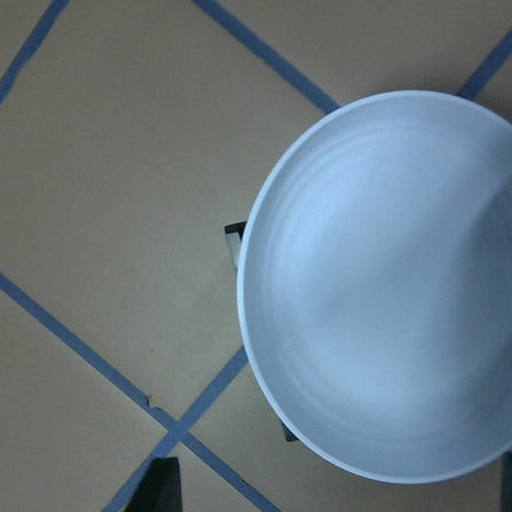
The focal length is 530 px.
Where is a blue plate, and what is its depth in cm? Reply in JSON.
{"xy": [408, 286], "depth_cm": 30.6}
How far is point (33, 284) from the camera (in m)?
0.367
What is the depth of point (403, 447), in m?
0.287
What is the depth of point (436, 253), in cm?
30.3
